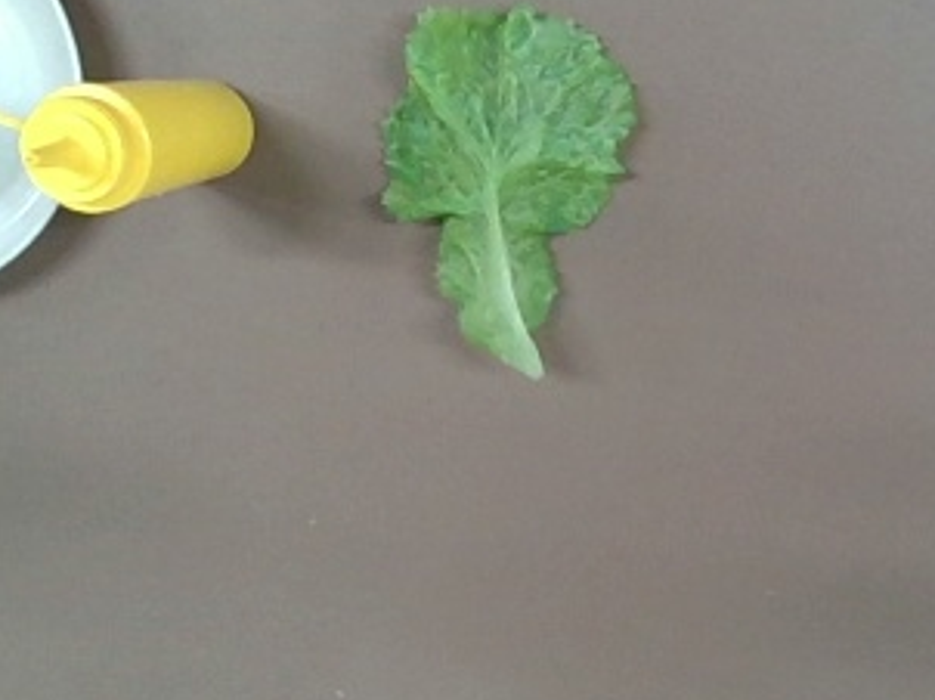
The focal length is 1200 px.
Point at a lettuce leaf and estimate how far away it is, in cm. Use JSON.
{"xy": [509, 128], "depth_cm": 56.2}
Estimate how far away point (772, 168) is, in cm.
57.7
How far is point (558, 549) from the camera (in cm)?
61.6
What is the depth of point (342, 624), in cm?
62.6
